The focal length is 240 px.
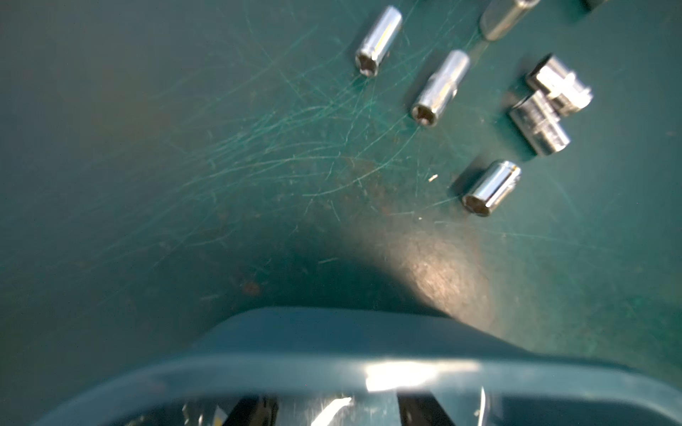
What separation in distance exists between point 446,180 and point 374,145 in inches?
1.40

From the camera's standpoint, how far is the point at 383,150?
10.2cm

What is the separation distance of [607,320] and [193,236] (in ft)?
0.657

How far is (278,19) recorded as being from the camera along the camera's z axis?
9.5cm

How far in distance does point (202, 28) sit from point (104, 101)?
0.146 ft

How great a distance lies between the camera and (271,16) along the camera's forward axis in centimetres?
9.4

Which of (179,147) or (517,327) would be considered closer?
(179,147)

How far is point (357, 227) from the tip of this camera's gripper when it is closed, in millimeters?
50

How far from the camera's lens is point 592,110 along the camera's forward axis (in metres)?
0.114

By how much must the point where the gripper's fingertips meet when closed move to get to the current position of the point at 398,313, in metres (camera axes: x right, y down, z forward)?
(0.027, -0.013, 0.011)

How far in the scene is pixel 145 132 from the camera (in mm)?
90

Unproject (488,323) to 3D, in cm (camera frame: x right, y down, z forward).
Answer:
(7.1, 4.4, 11.2)

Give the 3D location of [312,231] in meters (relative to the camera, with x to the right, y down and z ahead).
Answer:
(-0.010, 0.003, 0.100)

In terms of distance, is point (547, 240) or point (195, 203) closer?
point (195, 203)

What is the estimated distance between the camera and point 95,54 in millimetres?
87

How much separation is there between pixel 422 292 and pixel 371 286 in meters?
0.024

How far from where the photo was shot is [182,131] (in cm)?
9.2

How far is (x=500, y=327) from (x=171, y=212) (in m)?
0.152

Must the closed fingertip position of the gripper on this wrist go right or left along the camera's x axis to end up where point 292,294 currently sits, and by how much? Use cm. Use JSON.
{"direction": "left", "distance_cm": 1.9}

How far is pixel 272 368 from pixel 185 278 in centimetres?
5.5

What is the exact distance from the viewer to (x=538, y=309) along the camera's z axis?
115 mm

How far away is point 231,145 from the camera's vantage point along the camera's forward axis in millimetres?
94

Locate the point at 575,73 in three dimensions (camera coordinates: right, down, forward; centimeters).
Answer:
(11.2, -6.6, 11.2)

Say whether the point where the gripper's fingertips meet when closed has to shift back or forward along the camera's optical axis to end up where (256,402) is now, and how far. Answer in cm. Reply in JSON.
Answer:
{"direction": "back", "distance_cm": 2.4}
